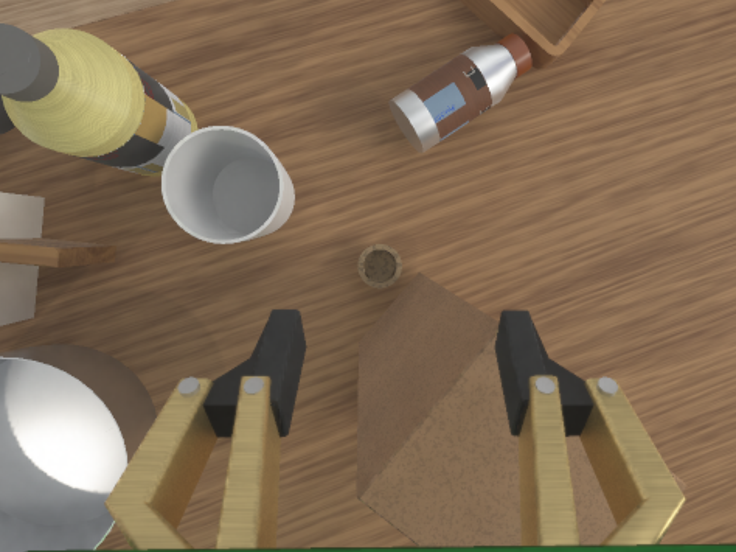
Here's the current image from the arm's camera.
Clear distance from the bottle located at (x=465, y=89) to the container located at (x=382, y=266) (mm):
74
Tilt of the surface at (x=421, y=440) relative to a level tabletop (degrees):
1
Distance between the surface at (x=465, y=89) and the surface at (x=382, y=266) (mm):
145
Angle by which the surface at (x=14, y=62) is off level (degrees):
0
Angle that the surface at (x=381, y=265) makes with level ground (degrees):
0
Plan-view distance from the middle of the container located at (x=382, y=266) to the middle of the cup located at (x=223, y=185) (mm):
110
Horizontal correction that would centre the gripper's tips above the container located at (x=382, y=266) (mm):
5
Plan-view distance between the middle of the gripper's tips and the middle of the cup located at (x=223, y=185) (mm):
109
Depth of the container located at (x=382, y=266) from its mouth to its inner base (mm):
13
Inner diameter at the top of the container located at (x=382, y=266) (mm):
25
